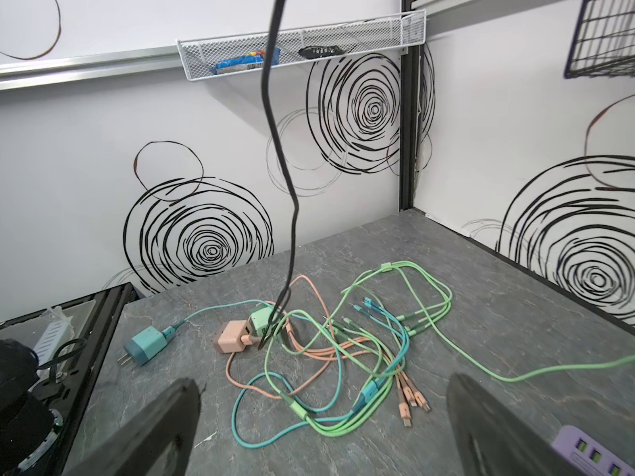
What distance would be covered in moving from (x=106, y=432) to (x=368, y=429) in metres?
0.327

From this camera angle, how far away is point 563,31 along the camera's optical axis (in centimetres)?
37.4

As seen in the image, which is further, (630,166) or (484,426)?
(630,166)

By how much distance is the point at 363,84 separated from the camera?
0.617 meters

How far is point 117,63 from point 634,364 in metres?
0.837

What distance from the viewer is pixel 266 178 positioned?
62.5 cm

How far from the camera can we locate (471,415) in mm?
79

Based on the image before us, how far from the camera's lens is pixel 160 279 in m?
0.630

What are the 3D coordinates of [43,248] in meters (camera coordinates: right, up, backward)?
(-0.534, -0.019, -0.530)

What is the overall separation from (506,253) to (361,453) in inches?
18.26

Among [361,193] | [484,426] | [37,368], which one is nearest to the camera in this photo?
[484,426]

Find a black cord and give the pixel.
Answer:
(279,144)

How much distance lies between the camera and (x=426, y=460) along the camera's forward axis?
0.887ft

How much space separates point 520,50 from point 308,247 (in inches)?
20.26

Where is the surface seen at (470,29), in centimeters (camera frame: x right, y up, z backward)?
(29.4, 37.5, -50.2)

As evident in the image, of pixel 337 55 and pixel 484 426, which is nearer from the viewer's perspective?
pixel 484 426

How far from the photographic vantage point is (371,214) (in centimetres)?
76.2

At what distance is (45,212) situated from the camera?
507mm
